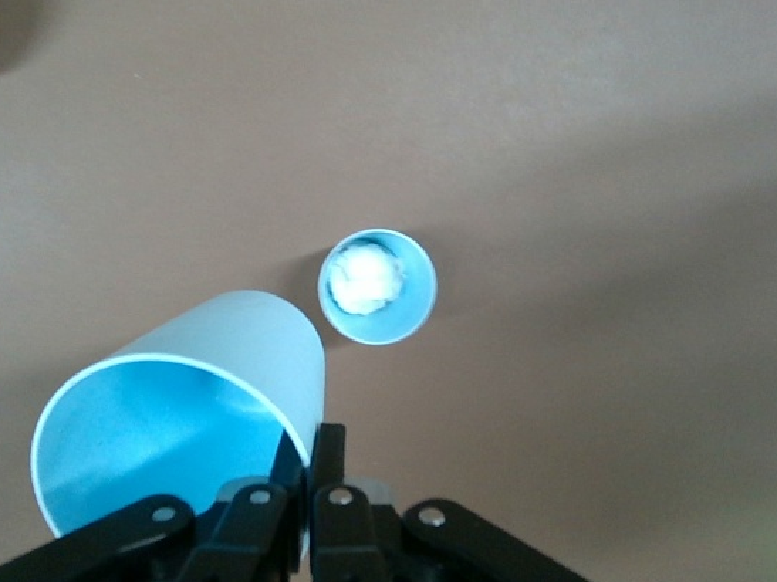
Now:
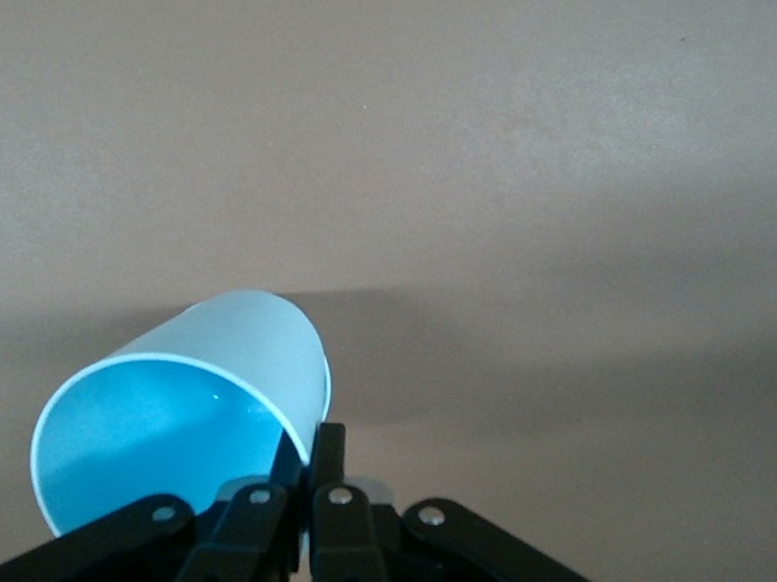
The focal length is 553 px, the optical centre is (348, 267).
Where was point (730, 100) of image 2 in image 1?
[639, 65]
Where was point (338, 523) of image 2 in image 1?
on the gripper
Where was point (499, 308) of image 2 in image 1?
[511, 226]
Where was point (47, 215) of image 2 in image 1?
[191, 206]
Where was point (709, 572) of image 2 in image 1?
[669, 381]
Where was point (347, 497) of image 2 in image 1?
on the gripper
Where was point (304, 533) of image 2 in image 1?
on the gripper
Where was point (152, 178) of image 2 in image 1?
[264, 169]
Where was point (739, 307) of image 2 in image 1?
[664, 201]
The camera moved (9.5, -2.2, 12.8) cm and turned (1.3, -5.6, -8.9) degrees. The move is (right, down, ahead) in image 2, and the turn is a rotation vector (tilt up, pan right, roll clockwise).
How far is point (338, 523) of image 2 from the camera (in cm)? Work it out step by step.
Same point in image 1: it moves with the camera, so can't triangulate
Estimated depth ~ 11.0 cm
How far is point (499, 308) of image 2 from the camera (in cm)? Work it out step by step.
Same point in image 1: (511, 226)
Lens distortion: small
With the camera's turn undone = (511, 226) rotated by (-1.3, 5.6, 8.9) degrees = (575, 268)
Parallax in x = 575 - 499 = 76 px
Pixels from centre = 575 - 348 = 227 px
Depth = (focal length * move right - pixels from centre * move ahead) / parallax = (553 * 9.5 - 227 * 12.8) / 76 = (5253.5 - 2905.6) / 76 = 2347.9 / 76 = 30.9 cm
